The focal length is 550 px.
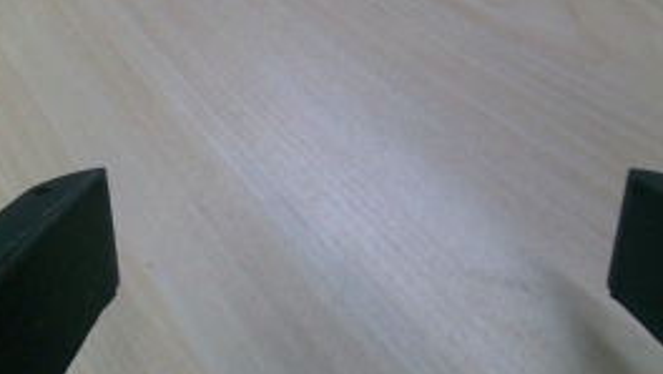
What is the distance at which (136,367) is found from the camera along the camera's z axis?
122mm

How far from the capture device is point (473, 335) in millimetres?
116

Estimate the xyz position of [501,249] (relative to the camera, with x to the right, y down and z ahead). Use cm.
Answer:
(3.8, 1.4, 12.4)

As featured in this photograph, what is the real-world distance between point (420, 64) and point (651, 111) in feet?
0.193

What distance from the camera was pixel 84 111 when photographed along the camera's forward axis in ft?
0.534

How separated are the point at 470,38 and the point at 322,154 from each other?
5.5cm

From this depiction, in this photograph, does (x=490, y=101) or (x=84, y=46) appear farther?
(x=84, y=46)

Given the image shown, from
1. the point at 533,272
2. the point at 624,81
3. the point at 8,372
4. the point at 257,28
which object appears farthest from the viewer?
the point at 257,28

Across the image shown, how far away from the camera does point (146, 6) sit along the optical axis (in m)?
0.184

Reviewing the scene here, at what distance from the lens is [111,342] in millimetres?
126

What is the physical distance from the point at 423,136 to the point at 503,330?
51 mm

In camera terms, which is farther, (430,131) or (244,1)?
(244,1)

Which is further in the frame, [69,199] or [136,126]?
[136,126]

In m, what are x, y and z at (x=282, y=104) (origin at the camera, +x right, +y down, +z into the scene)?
(-0.014, -0.024, 0.153)

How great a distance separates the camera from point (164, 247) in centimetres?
13.6

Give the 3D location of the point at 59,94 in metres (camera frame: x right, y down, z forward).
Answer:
(-0.086, -0.029, 0.168)

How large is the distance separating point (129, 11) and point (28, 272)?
0.142 meters

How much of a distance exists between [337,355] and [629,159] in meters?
0.081

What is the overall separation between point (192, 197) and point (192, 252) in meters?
0.016

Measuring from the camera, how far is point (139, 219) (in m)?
0.141

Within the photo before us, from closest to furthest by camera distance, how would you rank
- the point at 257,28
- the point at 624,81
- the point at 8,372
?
the point at 8,372 → the point at 624,81 → the point at 257,28

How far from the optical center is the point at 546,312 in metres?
0.116

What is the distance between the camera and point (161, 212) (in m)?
0.141
